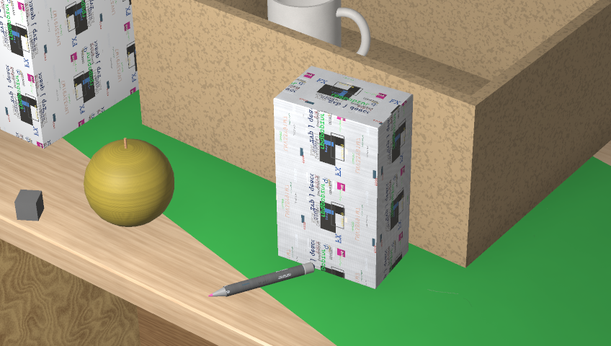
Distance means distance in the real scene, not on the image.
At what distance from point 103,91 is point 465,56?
1.280ft

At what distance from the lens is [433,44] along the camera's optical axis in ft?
5.345

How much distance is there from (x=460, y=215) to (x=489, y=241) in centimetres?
6.2

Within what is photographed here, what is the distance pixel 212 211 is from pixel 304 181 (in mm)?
154

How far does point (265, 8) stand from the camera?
162.5 centimetres

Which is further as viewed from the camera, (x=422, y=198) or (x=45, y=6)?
(x=45, y=6)

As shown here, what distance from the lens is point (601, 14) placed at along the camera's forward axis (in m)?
1.381

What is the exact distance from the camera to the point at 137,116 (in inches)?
61.24

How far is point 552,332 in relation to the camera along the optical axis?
49.57 inches

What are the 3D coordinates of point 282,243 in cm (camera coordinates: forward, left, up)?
(134.2, 2.1, -6.3)

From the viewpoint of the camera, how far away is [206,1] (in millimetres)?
1401

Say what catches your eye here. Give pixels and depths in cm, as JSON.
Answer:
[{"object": "pen", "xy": [264, 280], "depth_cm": 131.1}]

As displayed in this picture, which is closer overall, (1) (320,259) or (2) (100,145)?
(1) (320,259)

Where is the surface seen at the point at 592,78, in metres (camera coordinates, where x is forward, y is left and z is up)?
(1.415, -0.273, 0.089)

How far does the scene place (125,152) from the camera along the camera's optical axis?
1358mm

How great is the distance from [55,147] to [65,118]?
0.032m

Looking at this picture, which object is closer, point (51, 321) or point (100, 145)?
point (100, 145)

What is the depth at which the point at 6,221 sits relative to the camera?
140.7cm
